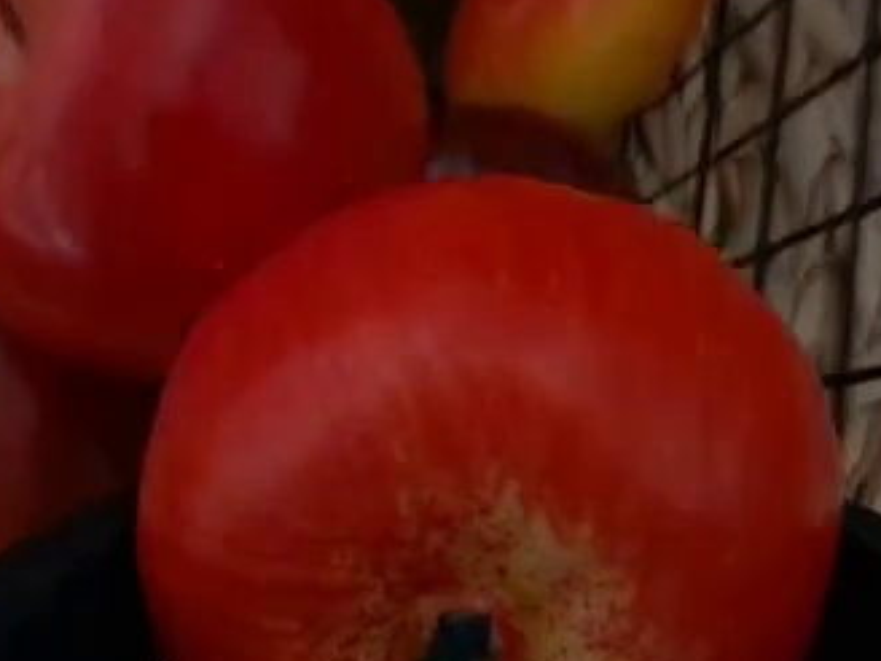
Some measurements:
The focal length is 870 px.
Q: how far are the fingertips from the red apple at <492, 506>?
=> Approx. 38 mm.
